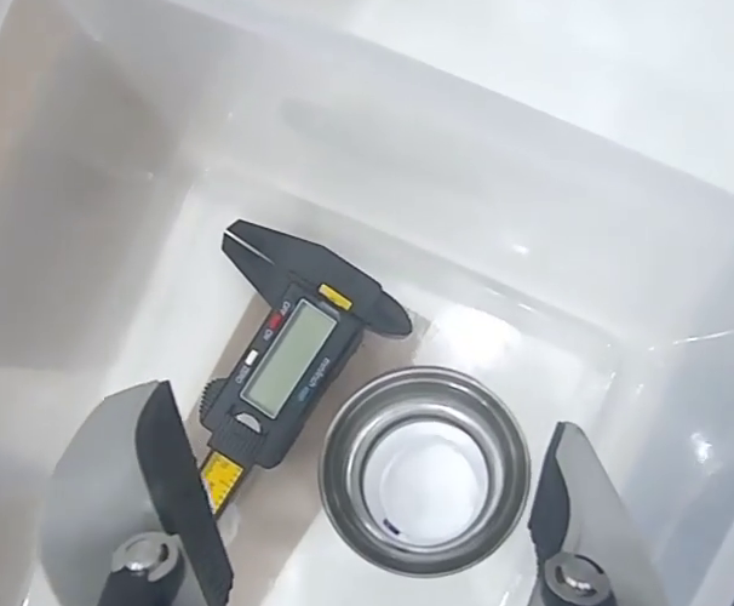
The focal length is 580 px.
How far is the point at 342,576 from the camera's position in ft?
0.662

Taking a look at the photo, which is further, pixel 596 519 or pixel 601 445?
pixel 601 445

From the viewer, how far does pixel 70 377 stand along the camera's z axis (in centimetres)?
19.8

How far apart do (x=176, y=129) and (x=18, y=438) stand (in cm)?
11.5

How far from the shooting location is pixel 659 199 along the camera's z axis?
122 mm

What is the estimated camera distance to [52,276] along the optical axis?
0.175 metres

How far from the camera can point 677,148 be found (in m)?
0.216

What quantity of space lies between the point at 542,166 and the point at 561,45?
0.113 metres

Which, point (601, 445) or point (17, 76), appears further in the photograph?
point (601, 445)

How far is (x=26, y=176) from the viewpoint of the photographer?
0.506 ft

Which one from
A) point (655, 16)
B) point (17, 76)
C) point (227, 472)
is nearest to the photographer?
point (17, 76)

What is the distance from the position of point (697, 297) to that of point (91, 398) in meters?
0.205

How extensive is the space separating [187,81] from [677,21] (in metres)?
0.172

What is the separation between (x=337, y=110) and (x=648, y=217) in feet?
0.261

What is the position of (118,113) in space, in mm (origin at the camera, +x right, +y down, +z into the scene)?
(-72, -54, 178)

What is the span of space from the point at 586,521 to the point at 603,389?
114 millimetres

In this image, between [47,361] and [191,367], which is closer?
[47,361]

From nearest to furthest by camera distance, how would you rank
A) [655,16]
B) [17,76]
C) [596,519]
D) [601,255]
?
[596,519]
[17,76]
[601,255]
[655,16]

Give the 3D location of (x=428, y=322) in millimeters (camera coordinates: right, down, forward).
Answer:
(22, 7, 214)

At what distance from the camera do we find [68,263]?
0.592ft

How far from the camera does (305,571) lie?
203 millimetres

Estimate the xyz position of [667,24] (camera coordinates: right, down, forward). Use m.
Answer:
(0.107, -0.098, 0.224)

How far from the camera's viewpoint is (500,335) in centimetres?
21.1
